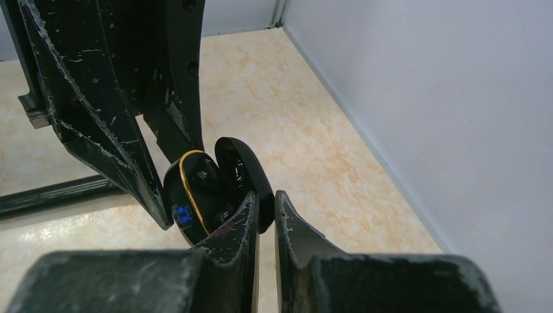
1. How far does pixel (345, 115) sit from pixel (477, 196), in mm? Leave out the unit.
313
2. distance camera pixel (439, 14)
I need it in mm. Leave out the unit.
460
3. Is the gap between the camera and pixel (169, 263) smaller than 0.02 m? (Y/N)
N
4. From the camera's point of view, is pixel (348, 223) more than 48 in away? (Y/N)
N
